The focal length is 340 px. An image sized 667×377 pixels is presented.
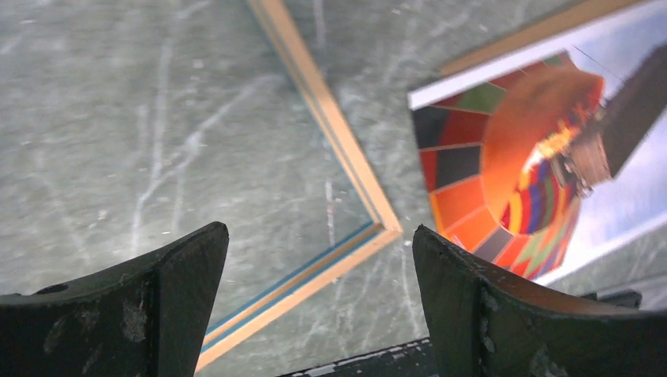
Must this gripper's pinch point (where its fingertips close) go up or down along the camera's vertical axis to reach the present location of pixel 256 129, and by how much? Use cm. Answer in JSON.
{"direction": "up", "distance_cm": 7.0}

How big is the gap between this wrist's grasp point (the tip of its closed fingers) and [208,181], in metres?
0.176

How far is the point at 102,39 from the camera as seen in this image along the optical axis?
243 mm

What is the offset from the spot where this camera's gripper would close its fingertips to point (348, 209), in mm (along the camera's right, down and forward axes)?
(22, 1, 187)

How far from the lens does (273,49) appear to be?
27.7 cm

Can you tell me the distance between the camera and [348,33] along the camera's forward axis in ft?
0.951

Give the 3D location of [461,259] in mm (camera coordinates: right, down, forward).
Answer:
(38, 20, 100)

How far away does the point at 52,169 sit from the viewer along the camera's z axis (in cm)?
25.7

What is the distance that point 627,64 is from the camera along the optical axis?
1.239ft

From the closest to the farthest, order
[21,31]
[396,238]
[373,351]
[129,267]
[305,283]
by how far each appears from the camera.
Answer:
[129,267] < [21,31] < [305,283] < [396,238] < [373,351]

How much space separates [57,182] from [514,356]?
0.318m

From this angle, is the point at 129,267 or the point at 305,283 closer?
the point at 129,267

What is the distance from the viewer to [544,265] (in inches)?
16.92

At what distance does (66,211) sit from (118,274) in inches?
9.39

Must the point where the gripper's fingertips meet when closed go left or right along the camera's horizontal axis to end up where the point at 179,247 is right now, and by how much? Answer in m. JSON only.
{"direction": "left", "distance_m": 0.043}

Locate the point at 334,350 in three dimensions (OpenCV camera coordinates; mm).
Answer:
(2, 181, 382)

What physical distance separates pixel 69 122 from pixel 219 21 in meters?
0.136

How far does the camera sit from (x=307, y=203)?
32.3 centimetres

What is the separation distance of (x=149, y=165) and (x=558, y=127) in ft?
1.366

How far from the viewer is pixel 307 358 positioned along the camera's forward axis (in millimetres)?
374

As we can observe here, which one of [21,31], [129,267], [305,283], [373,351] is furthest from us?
[373,351]

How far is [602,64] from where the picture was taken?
369 mm

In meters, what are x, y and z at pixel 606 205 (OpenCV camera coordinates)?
(0.353, 0.019, 0.433)

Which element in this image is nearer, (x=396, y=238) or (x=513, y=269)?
(x=396, y=238)

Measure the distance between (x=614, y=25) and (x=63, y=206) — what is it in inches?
21.85

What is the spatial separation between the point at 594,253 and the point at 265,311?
0.436 metres

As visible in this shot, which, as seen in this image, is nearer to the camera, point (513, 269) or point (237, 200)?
point (237, 200)
